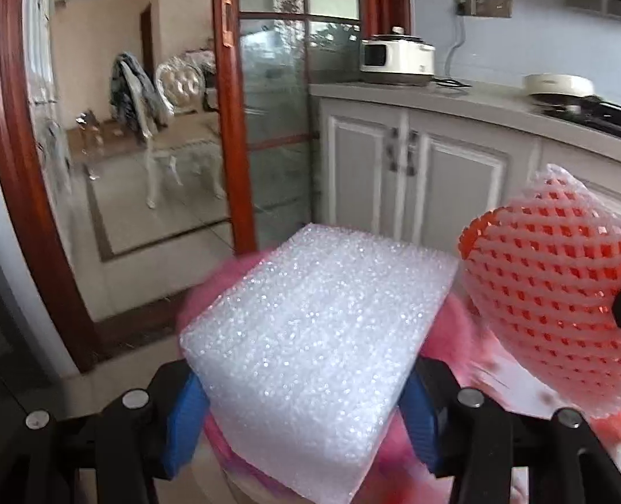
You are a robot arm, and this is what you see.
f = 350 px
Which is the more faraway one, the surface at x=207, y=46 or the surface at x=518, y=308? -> the surface at x=207, y=46
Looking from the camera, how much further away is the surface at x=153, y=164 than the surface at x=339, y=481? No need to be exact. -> roughly 210 cm
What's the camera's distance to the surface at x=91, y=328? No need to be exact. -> roughly 106 cm
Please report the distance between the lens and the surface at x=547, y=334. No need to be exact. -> roughly 14 cm
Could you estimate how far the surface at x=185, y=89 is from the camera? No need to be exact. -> roughly 295 cm
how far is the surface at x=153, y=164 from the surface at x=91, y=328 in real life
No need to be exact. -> roughly 144 cm
